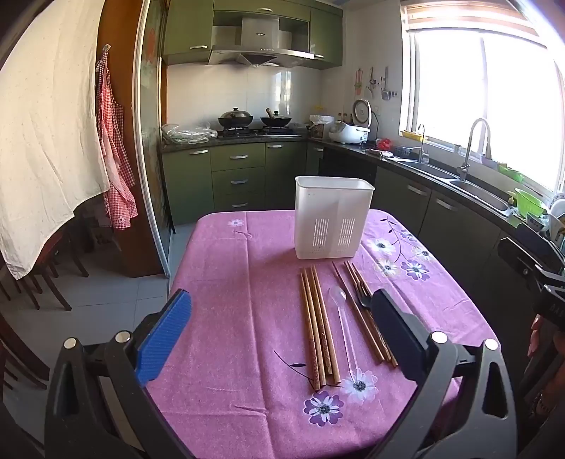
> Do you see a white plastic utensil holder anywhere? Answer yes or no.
Yes.
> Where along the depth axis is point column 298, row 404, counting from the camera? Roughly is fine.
0.19 metres.
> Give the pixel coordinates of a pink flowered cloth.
column 247, row 282
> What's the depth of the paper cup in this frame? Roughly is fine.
This photo doesn't show any paper cup.
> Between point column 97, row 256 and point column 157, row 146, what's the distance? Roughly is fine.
1.12 metres.
